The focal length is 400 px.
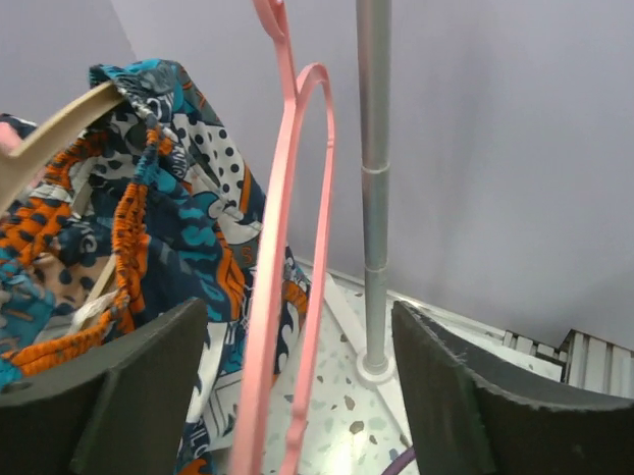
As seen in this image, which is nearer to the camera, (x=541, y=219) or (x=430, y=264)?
(x=541, y=219)

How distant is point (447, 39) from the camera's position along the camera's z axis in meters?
0.39

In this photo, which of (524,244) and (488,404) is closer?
(488,404)

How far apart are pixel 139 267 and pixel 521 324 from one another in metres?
0.58

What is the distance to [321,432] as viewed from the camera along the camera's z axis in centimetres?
53.1

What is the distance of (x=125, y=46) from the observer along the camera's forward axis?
24.89 inches

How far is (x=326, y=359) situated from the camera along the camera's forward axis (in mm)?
603

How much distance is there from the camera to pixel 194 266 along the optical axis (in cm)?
32.3

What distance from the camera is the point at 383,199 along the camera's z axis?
321mm

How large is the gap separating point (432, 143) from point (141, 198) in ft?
1.14

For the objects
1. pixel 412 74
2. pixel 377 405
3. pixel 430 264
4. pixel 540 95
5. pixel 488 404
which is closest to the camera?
pixel 488 404

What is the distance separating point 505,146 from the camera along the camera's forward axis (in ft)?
1.45

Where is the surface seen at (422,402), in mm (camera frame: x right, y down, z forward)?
(29, 45, 106)

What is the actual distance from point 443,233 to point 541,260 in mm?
132

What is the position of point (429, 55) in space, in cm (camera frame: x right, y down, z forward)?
(11.7, -18.9, 41.2)

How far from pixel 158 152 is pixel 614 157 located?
433 millimetres

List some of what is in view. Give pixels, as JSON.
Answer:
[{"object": "hanger", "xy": [271, 250]}]

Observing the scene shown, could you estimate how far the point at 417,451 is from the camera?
0.365 ft
